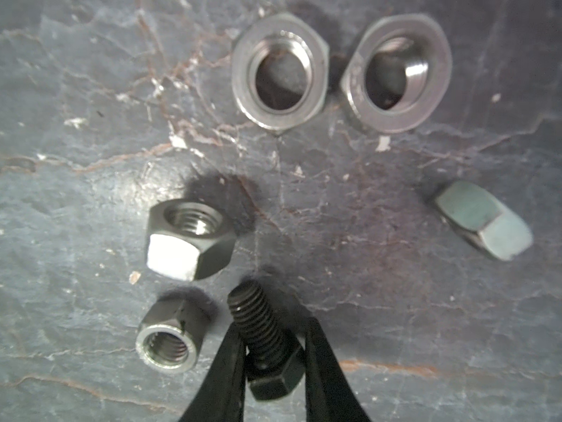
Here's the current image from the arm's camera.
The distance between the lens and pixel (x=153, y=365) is 91 millimetres.
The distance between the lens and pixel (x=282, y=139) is 73 millimetres.
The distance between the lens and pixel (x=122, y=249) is 89 millimetres.
